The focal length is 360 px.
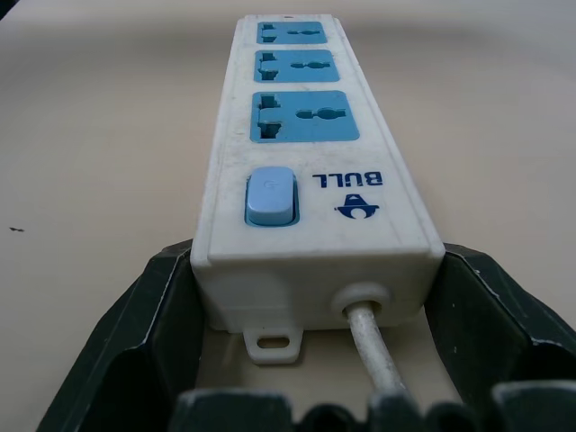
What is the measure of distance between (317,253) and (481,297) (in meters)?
0.033

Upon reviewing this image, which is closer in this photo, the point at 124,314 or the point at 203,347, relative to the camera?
the point at 124,314

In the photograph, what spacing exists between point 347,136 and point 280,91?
0.036 meters

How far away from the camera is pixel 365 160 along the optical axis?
0.320 feet

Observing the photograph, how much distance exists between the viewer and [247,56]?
0.151 metres

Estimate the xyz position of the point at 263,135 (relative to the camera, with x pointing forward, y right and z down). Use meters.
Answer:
(0.109, -0.006, -0.025)

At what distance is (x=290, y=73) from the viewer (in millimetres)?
138

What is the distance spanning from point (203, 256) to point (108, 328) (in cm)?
2.2

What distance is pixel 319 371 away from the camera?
9.7 centimetres

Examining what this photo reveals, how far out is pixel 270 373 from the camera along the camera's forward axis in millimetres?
94

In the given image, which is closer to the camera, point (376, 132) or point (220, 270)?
point (220, 270)

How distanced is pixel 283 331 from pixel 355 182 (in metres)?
0.043

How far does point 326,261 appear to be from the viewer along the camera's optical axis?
76 mm

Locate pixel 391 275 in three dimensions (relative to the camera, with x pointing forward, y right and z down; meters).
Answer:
(0.080, 0.024, 0.014)

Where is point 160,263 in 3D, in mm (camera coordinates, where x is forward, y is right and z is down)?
(77, -27, 10)

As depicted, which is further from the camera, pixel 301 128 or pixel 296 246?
pixel 301 128

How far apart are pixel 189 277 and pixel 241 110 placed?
0.064m

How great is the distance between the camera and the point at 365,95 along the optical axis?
4.93 inches

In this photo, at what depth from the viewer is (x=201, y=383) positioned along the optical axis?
3.67 inches

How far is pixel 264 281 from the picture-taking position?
7.9 cm

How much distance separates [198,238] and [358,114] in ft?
0.224
